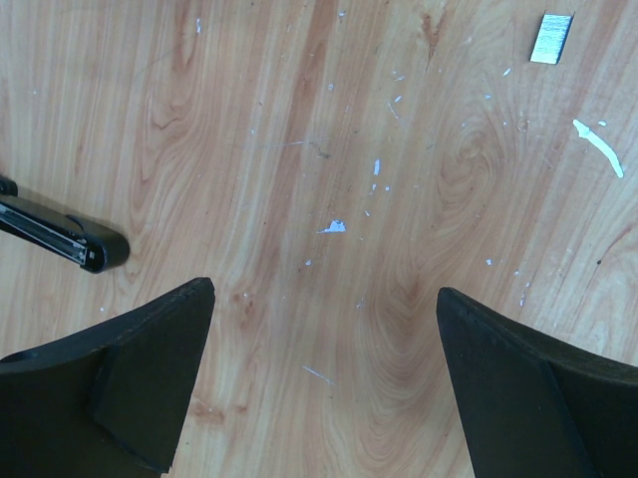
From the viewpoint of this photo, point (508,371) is 9.0 centimeters away.
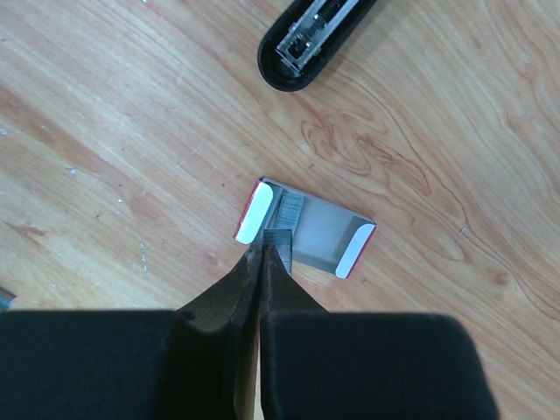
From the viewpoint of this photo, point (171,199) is 19.6 centimeters away.
